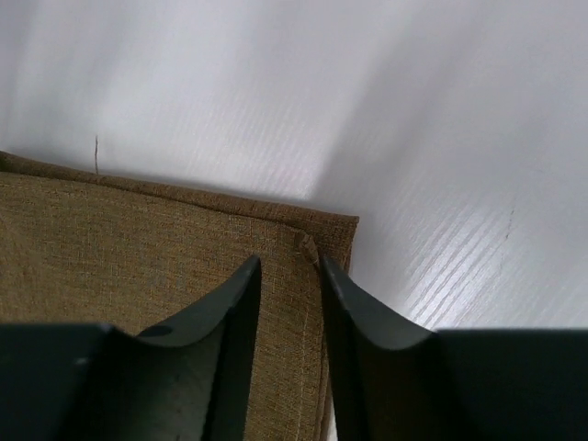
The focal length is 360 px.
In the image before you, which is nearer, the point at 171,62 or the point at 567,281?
the point at 567,281

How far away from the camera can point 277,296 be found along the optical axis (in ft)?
0.60

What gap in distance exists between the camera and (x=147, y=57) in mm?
183

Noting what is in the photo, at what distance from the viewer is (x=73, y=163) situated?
0.21 m

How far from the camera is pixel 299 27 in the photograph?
161 mm

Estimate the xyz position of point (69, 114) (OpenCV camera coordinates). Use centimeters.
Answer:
(-12.9, -6.0, 20.3)

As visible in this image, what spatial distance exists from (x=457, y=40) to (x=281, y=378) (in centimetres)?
18.2

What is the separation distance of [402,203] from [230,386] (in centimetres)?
11.5

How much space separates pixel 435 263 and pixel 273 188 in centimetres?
8.5

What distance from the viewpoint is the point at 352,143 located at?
0.17m

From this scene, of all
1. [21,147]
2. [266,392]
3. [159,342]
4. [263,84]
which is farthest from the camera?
[21,147]

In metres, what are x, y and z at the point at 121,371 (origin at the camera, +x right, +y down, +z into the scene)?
(-0.019, 0.016, 0.039)

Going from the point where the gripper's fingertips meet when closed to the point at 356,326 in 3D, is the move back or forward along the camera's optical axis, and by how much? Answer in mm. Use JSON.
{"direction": "back", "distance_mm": 73}

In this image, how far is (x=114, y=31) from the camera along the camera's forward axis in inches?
7.30

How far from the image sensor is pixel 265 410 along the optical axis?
0.20 metres

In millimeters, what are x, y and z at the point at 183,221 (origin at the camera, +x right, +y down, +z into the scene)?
(-59, 1, 189)

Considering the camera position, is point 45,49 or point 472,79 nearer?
point 472,79

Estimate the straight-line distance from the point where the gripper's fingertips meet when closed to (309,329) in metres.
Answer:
0.05

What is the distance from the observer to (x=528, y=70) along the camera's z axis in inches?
5.58

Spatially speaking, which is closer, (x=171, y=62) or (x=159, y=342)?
(x=159, y=342)

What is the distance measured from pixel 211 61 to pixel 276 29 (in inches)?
1.38

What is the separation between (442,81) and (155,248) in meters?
0.16

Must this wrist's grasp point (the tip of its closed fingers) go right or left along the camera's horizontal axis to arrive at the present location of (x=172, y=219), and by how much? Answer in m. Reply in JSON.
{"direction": "left", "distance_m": 0.062}

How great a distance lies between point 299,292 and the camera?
0.18m

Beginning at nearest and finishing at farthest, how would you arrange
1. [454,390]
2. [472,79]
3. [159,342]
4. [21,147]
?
[454,390], [159,342], [472,79], [21,147]

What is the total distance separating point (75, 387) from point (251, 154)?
15.5cm

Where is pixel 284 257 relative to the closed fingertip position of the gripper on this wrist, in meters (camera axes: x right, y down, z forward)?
(-0.003, 0.001, 0.029)
